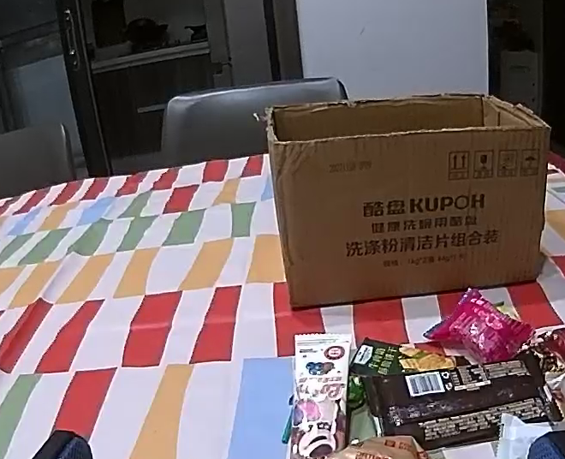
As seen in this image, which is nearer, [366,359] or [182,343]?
[366,359]

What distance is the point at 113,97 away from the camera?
3567 mm

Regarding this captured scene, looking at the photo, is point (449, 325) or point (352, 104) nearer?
point (449, 325)

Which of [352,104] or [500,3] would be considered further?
[500,3]

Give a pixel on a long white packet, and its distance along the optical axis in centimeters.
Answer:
(316,418), 30.9 centimeters

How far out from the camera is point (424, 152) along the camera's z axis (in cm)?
39.7

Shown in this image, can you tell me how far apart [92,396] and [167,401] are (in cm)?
6.7

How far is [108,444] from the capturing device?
0.332 m

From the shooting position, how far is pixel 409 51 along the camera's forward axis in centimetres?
155.3

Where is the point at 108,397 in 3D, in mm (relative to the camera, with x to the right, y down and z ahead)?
(-137, 128, 379)

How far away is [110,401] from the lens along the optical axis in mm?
376

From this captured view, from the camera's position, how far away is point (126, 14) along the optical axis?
11.815 feet

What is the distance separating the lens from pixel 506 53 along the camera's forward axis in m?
3.350

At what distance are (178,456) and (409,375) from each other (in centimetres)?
16.2

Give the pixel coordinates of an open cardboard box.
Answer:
[408, 198]

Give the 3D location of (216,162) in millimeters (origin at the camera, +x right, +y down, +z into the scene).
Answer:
(-116, -118, 911)

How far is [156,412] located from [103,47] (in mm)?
3902

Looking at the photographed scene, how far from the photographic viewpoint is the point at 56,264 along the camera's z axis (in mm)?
617

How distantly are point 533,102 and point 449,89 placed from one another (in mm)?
2333
